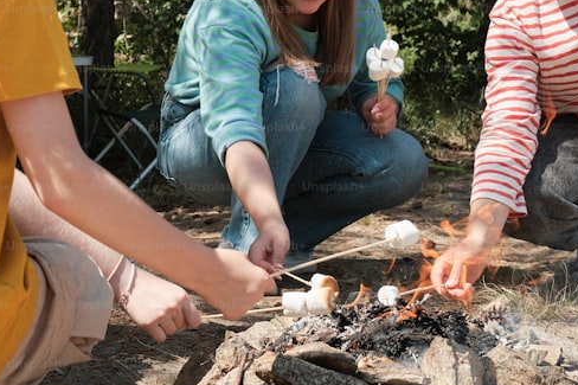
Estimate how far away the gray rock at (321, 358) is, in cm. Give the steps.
Endpoints: (289, 348), (356, 372)
Actual span ≈ 14.6 cm
Span in pixels = √((356 − 289)² + (372 − 348)²) = 71 px
Focal length ≈ 1010 px
Depth = focal length × actual span ÷ span in pixels = 1010 × 14.6 ÷ 71 = 207.7 cm
